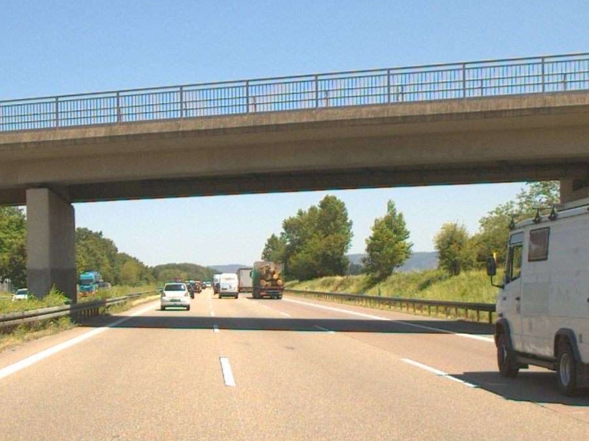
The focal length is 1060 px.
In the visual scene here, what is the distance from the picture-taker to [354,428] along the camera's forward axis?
11369mm

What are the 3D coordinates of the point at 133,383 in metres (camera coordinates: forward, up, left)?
(16.28, -2.42, 2.51)

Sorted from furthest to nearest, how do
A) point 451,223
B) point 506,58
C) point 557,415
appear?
point 451,223
point 506,58
point 557,415

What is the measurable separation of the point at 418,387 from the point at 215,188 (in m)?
30.2

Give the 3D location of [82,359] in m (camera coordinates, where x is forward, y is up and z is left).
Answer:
(21.23, -2.70, 4.31)

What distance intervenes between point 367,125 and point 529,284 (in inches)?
716

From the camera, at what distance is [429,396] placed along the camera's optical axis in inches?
582

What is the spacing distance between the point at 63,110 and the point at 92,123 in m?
1.20

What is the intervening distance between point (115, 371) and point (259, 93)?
18824mm

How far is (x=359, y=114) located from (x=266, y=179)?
34.0 ft

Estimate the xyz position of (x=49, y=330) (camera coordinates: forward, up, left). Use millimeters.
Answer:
(32429, -3270, 7645)

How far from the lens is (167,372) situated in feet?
60.1

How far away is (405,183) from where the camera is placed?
143ft

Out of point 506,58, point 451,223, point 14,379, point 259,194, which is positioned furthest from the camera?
point 451,223

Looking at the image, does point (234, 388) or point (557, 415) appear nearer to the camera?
point (557, 415)

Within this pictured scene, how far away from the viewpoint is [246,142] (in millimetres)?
37677

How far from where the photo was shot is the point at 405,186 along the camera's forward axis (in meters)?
44.2

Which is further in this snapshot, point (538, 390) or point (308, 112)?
point (308, 112)

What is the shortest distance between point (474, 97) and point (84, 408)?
23.8m

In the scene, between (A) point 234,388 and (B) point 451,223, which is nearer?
(A) point 234,388

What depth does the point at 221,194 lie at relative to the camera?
151 ft

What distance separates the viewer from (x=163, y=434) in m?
10.6

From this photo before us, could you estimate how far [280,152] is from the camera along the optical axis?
38.0 meters
